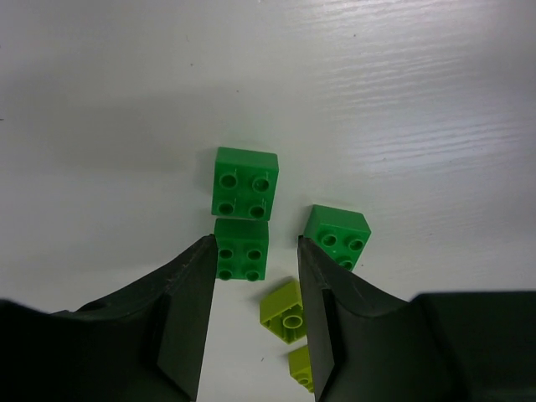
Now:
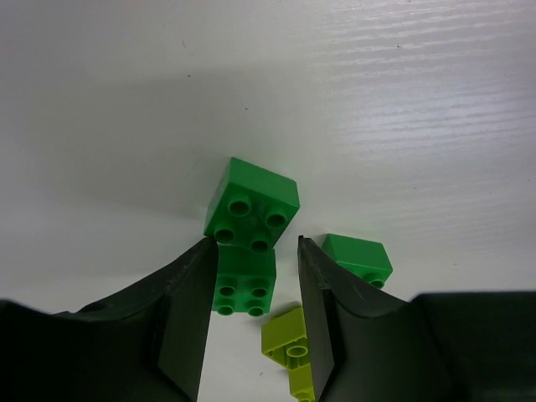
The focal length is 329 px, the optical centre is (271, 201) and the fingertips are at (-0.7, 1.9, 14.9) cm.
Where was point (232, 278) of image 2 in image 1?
[231, 242]
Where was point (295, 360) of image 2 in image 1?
[291, 332]
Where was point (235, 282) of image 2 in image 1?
[233, 246]
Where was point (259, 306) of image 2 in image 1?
[254, 270]
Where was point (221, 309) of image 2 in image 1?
[221, 273]
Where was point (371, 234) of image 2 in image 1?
[352, 205]
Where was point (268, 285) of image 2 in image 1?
[262, 247]
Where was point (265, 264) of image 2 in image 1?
[260, 229]
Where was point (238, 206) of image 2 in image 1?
[227, 179]
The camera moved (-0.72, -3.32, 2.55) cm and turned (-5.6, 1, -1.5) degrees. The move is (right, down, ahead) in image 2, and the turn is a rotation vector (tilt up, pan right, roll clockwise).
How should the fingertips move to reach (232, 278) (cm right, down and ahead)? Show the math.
Same point in image 1: (231, 242)
Lens distortion: small
Corrected for the turn = (231, 242) rotated by (5.6, -1, 1.5) degrees = (225, 209)
Parallax in y = 209 - 278 = -69 px
Pixels from centre = 209 - 201 = 8 px
Depth = (focal length * move down - pixels from centre * move ahead) / parallax = (329 * (-3.32) - 8 * 2.55) / (-69) = (-1092.28 - 20.4) / (-69) = -1112.68 / (-69) = 16.1 cm
Right of the camera = (x - centre x) * depth / focal length = (232 - 271) * 16.1 / 329 = -1.9 cm
Down from the camera = (y - centre y) * depth / focal length = (278 - 201) * 16.1 / 329 = 3.8 cm
From the fingertips = (right, down, depth) - fingertips = (-1.9, 3.8, 16.1) - (-0.7, 1.9, 14.9) = (-1.2, 1.9, 1.2) cm
Would closing now pinch that exact spot? no
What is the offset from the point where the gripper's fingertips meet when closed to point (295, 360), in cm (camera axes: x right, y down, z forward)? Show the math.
Same point in image 1: (291, 332)
Lens distortion: small
Corrected for the turn = (291, 332) rotated by (5.6, -1, 1.5) degrees = (282, 296)
Parallax in y = 296 - 360 = -64 px
Pixels from centre = 296 - 201 = 95 px
Depth = (focal length * move down - pixels from centre * move ahead) / parallax = (329 * (-3.32) - 95 * 2.55) / (-64) = (-1092.28 - 242.25) / (-64) = -1334.53 / (-64) = 20.9 cm
Right of the camera = (x - centre x) * depth / focal length = (295 - 271) * 20.9 / 329 = 1.5 cm
Down from the camera = (y - centre y) * depth / focal length = (360 - 201) * 20.9 / 329 = 10.1 cm
From the fingertips = (right, down, depth) - fingertips = (1.5, 10.1, 20.9) - (-0.7, 1.9, 14.9) = (2.2, 8.2, 6.0) cm
Would closing now pinch that exact spot? no
